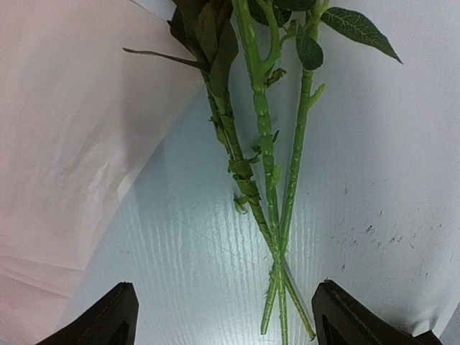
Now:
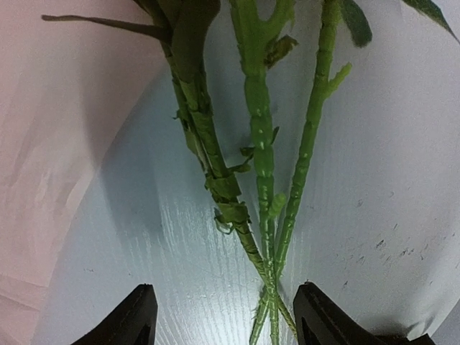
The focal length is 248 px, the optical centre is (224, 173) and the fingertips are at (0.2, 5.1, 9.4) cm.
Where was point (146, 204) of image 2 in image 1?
[182, 190]
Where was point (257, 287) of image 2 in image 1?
[267, 266]
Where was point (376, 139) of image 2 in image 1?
[354, 138]
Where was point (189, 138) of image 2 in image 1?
[219, 133]
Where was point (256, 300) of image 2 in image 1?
[266, 279]
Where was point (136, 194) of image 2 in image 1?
[175, 182]
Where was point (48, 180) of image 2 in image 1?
[104, 169]
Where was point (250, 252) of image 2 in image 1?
[260, 222]
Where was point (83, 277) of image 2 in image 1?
[118, 260]
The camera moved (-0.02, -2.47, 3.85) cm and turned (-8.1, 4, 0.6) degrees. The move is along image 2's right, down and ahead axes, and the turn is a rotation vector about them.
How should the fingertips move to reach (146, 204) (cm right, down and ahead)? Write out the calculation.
Match in image 1: (182, 190)
Lens distortion: small
Without the rotation = (182, 190) rotated by (8.1, -4, -0.6) degrees = (164, 155)
Parallax in y = 155 - 204 = -49 px
Pixels from centre = 155 - 173 = -18 px
Depth = (focal length * move down - pixels from centre * move ahead) / parallax = (248 * (-2.47) - (-18) * 3.85) / (-49) = (-612.56 - (-69.3)) / (-49) = -543.26 / (-49) = 11.1 cm
Right of the camera ≈ -3.6 cm
Down from the camera ≈ 1.5 cm
Offset = (right, down, depth) - fingertips = (-3.6, 1.5, 11.1) - (0.2, 5.1, 9.4) = (-3.8, -3.6, 1.7) cm
If I closed now, would that point be between the fingertips? no
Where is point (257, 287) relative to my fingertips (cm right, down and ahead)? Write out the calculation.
Match in image 1: (267, 266)
Lens distortion: large, but it has little effect on this depth
Without the rotation = (267, 266) rotated by (8.1, -4, -0.6) degrees = (249, 227)
Parallax in y = 227 - 287 = -60 px
Pixels from centre = 227 - 173 = 54 px
Depth = (focal length * move down - pixels from centre * move ahead) / parallax = (248 * (-2.47) - 54 * 3.85) / (-60) = (-612.56 - 207.9) / (-60) = -820.46 / (-60) = 13.7 cm
Right of the camera ≈ 2.0 cm
Down from the camera ≈ 6.9 cm
Offset = (right, down, depth) - fingertips = (2.0, 6.9, 13.7) - (0.2, 5.1, 9.4) = (1.8, 1.8, 4.3) cm
If I closed now, would that point be between the fingertips? no
